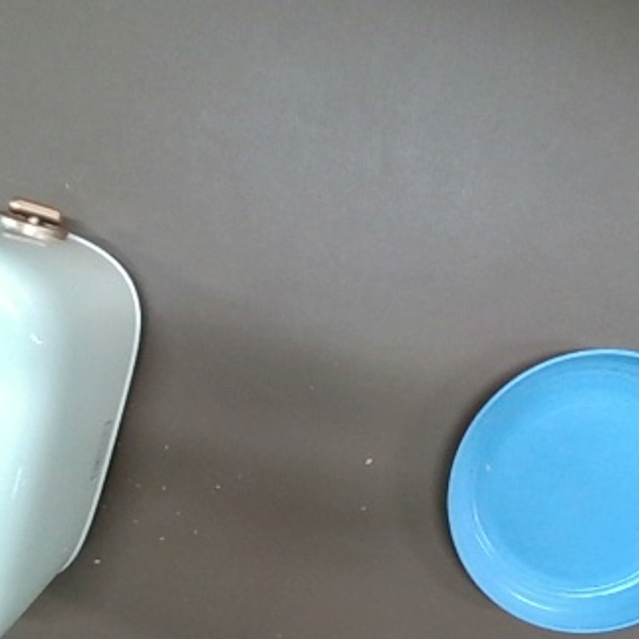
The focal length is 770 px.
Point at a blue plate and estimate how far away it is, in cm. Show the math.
Pixel: (594, 493)
Edges: (595, 350), (595, 632)
Apparent size = 632 - 350 = 282 px
Actual size: about 19.9 cm
Depth = focal length * actual size / apparent size = 770 * 19.9 / 282 = 54.3 cm
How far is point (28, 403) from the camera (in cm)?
34.2
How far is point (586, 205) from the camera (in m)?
0.49
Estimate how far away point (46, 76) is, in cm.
46.0
